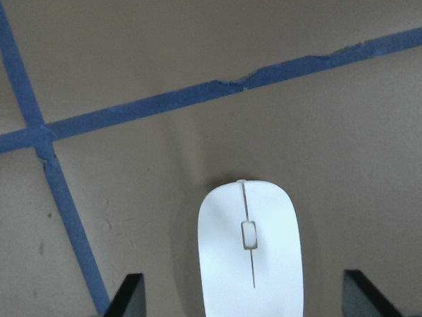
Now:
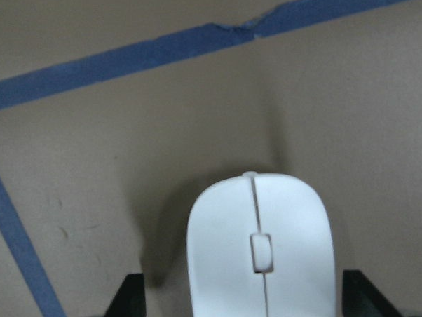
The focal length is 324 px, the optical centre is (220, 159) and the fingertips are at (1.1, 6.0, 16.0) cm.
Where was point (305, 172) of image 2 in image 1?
[280, 180]
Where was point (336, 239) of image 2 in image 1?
[303, 228]
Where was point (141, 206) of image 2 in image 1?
[165, 204]
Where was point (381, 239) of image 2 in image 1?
[337, 229]
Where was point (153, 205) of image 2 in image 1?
[174, 203]
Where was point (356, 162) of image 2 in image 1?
[316, 173]
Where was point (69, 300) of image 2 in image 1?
[108, 275]
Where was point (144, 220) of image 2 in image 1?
[166, 214]
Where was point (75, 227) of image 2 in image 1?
[117, 220]
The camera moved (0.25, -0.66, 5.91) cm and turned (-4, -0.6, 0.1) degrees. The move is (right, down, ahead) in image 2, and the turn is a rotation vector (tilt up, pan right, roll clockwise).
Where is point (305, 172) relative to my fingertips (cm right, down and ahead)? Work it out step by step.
Match in image 1: (280, 180)
Lens distortion: small
With the camera's turn undone = (280, 180) rotated by (4, 0.6, -0.1) degrees = (283, 157)
Parallax in x = 283 - 305 = -22 px
Pixels from centre = 283 - 220 = 63 px
Depth = (focal length · move right - pixels from centre · move ahead) / parallax = (324 · 0.25 - 63 · 5.91) / (-22) = (81 - 372.33) / (-22) = -291.33 / (-22) = 13.2 cm
Right of the camera = (x - centre x) · depth / focal length = (305 - 220) · 13.2 / 324 = 3.5 cm
Down from the camera = (y - centre y) · depth / focal length = (172 - 159) · 13.2 / 324 = 0.5 cm
Offset = (right, down, depth) - fingertips = (3.5, 0.5, 13.2) - (1.1, 6.0, 16.0) = (2.4, -5.5, -2.8) cm
Is that point where the fingertips would close? no
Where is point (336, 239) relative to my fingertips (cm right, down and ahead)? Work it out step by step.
Match in image 1: (303, 228)
Lens distortion: small
With the camera's turn undone = (303, 228) rotated by (4, 0.6, -0.1) degrees = (306, 205)
Parallax in y = 205 - 239 = -34 px
Pixels from centre = 205 - 159 = 46 px
Depth = (focal length · move down - pixels from centre · move ahead) / parallax = (324 · (-0.66) - 46 · 5.91) / (-34) = (-213.84 - 271.86) / (-34) = -485.7 / (-34) = 14.3 cm
Right of the camera = (x - centre x) · depth / focal length = (336 - 220) · 14.3 / 324 = 5.1 cm
Down from the camera = (y - centre y) · depth / focal length = (239 - 159) · 14.3 / 324 = 3.5 cm
Offset = (right, down, depth) - fingertips = (5.1, 3.5, 14.3) - (1.1, 6.0, 16.0) = (4.0, -2.5, -1.7) cm
Is that point where the fingertips would close? no
